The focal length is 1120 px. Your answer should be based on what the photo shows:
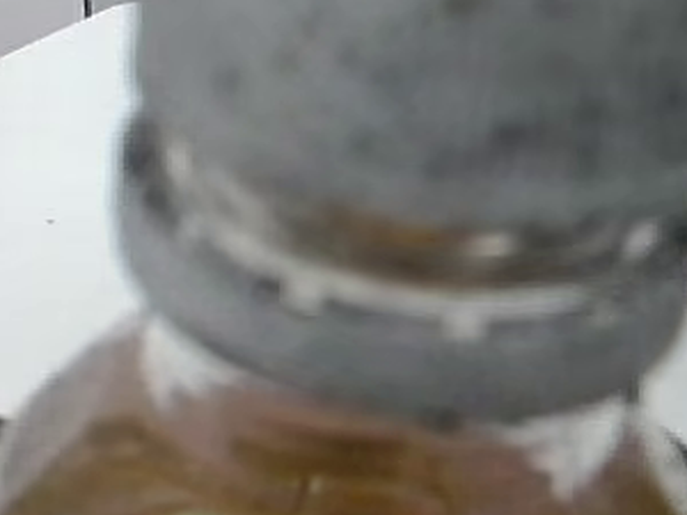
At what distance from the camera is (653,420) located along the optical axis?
1.143ft

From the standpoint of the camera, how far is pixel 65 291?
41.1 cm

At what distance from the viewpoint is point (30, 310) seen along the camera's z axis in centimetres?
40.0

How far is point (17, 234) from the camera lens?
0.450m

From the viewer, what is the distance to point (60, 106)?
571 millimetres

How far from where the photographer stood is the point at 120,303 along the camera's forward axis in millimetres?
404
